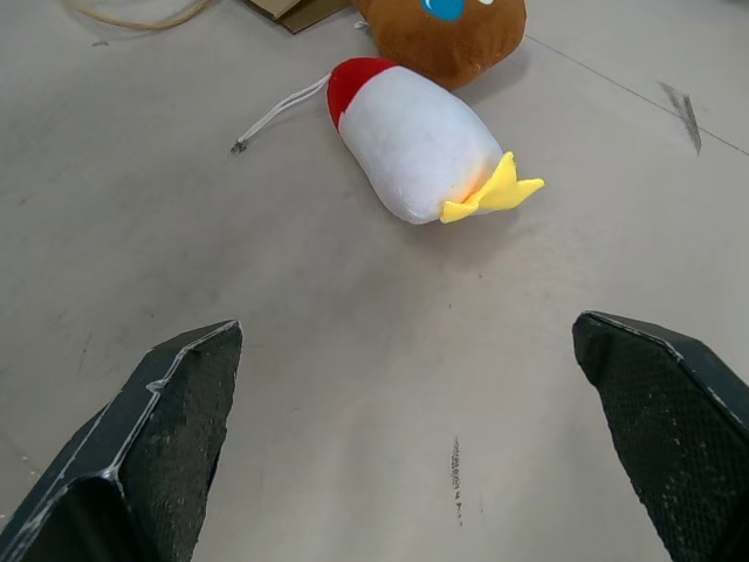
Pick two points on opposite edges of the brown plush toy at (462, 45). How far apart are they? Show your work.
Real size: about 8.4 cm
Edge pixels: (377, 45), (517, 45)
Size in the image = 517 - 377 = 140 px
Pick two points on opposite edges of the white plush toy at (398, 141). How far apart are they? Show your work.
Real size: about 6.1 cm
Edge pixels: (377, 194), (424, 79)
Size in the image = sqrt((424 - 377)^2 + (194 - 79)^2) = 124 px
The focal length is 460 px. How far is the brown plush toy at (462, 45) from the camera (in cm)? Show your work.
Depth = focal length * real size / size in the image = 460 * 8.4 / 140 = 27.6 cm
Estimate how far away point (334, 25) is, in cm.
30.3
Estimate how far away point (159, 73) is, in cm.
26.3
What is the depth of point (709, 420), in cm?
6.3
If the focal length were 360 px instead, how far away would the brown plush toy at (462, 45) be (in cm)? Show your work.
Depth = focal length * real size / size in the image = 360 * 8.4 / 140 = 21.6 cm
